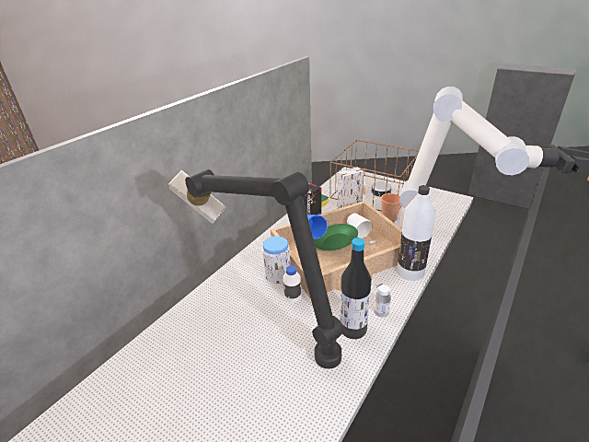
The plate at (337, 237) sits 1.40 metres from the camera.
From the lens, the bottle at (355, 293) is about 0.95 metres away.
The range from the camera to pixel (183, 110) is 1.25 metres.
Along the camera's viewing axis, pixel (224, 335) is 1.07 metres out.
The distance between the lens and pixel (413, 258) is 1.17 metres.
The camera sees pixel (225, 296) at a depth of 1.20 metres.
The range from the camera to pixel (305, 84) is 1.79 metres.
